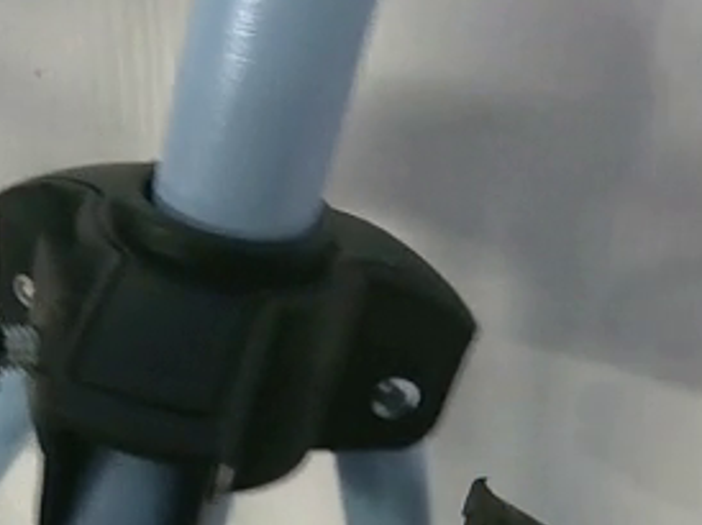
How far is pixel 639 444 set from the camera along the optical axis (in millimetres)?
176

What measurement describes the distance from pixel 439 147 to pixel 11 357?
0.08 meters

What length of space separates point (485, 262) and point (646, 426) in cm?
3.8

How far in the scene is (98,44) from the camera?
18.8 centimetres

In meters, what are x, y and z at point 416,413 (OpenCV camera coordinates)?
(0.008, 0.019, 0.125)

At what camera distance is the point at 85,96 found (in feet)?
0.64

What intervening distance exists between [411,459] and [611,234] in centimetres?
4.9

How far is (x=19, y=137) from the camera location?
8.13 inches

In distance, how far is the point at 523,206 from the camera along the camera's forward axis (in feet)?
0.55

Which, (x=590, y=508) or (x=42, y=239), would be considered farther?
(x=590, y=508)

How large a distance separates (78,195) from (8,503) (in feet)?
0.62

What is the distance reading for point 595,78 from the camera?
153 mm

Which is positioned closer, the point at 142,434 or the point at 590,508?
the point at 142,434

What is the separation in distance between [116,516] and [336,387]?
3.1cm

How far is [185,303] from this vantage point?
0.10m

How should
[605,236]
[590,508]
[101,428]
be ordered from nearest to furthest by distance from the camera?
[101,428] → [605,236] → [590,508]

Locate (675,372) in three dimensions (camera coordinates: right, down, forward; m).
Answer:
(0.051, 0.018, 0.167)

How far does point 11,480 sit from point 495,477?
0.466 ft

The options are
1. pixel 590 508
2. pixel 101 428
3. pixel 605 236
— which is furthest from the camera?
pixel 590 508

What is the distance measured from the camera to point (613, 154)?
0.16 meters

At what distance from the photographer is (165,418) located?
0.10 meters

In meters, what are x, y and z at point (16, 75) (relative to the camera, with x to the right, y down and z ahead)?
(-0.067, -0.037, 0.199)

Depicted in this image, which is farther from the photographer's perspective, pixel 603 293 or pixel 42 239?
pixel 603 293
